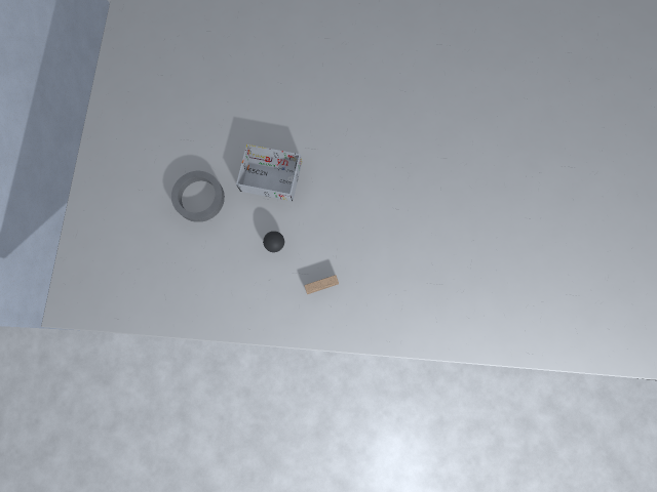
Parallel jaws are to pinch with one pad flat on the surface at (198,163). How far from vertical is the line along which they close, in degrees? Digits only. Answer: 0
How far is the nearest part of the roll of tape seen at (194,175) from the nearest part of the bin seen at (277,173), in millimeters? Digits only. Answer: 34
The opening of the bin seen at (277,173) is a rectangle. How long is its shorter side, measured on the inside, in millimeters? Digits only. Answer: 84
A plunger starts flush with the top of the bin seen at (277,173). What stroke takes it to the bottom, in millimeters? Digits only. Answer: 37
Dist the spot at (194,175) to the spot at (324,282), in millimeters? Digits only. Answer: 347
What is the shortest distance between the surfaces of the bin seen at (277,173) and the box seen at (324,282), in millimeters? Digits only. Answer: 176
